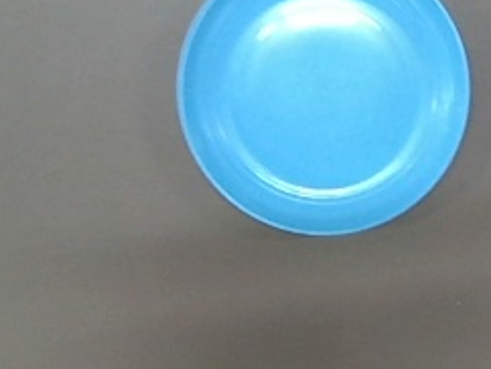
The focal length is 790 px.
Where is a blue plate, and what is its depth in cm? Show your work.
Position in the image: (325, 88)
Edge pixels: (177, 89), (469, 89)
Apparent size = 469 - 177 = 292 px
Physical size ≈ 19.9 cm
Distance from the camera = focal length * physical size / apparent size = 790 * 19.9 / 292 = 53.8 cm
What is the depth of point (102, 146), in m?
0.562
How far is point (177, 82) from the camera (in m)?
0.555
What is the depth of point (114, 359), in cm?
58.7
